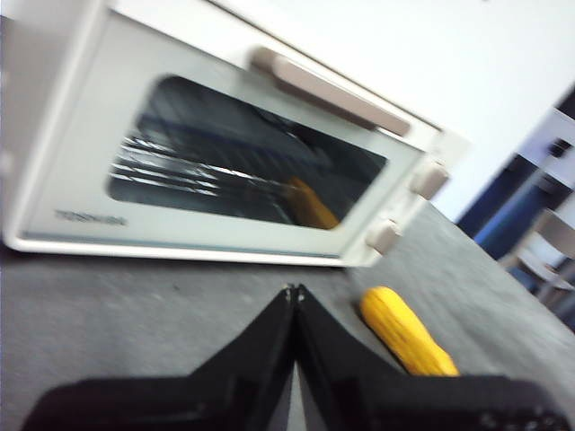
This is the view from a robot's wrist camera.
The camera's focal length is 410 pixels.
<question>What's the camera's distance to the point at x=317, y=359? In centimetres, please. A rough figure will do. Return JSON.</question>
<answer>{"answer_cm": 8}</answer>
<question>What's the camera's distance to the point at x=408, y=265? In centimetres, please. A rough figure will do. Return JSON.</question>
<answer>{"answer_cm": 61}</answer>
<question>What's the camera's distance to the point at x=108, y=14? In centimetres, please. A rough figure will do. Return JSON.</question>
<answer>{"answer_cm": 18}</answer>
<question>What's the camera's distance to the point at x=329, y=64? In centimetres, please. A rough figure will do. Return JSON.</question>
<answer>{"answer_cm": 25}</answer>
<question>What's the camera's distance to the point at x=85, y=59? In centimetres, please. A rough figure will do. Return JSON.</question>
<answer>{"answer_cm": 18}</answer>
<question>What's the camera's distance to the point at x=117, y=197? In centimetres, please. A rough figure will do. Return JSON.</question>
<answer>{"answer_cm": 24}</answer>
